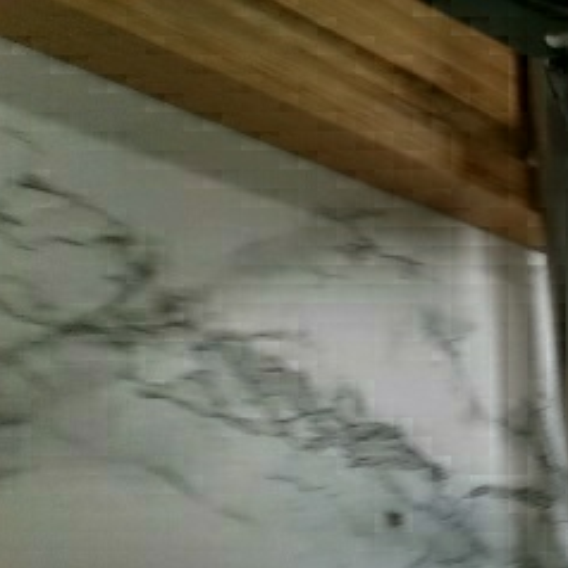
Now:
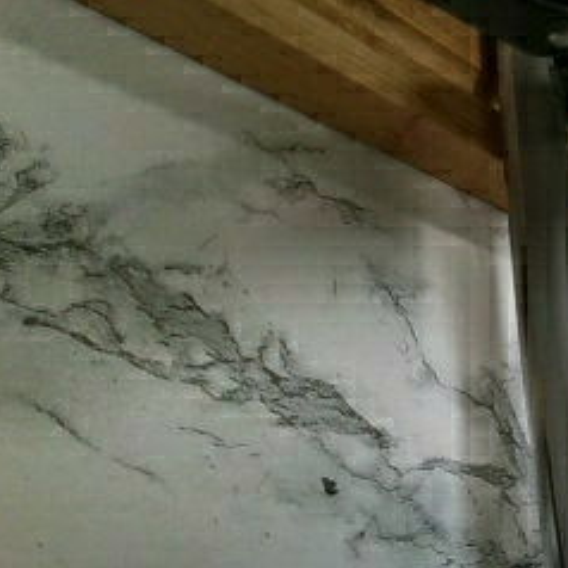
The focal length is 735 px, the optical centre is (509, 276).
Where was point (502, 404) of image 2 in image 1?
[539, 432]
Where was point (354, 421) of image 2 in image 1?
[413, 458]
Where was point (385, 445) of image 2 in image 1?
[439, 477]
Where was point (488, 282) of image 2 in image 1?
[525, 319]
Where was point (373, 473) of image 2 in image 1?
[430, 504]
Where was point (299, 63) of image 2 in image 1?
[363, 143]
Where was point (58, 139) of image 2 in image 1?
[160, 228]
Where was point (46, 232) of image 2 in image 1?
[158, 315]
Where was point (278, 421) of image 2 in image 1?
[350, 464]
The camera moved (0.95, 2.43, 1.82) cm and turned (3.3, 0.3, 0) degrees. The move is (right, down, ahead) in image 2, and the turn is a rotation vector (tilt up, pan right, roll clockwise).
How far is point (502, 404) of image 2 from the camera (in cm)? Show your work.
Match in image 1: (539, 432)
Lens distortion: small
With the camera's turn undone = (539, 432) rotated by (-3.3, -0.3, 0) degrees = (536, 477)
Parallax in y = 477 - 404 = 73 px
Pixels from centre = 477 - 276 = 201 px
Depth = (focal length * move down - pixels from centre * move ahead) / parallax = (735 * 2.43 - 201 * 1.82) / 73 = (1786.05 - 365.82) / 73 = 1420.23 / 73 = 19.5 cm
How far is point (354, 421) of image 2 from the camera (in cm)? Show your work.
Match in image 1: (413, 458)
Lens distortion: small
With the camera's turn undone = (413, 458) rotated by (-3.3, -0.3, 0) degrees = (407, 504)
Parallax in y = 504 - 421 = 83 px
Pixels from centre = 504 - 276 = 228 px
Depth = (focal length * move down - pixels from centre * move ahead) / parallax = (735 * 2.43 - 228 * 1.82) / 83 = (1786.05 - 414.96) / 83 = 1371.09 / 83 = 16.5 cm
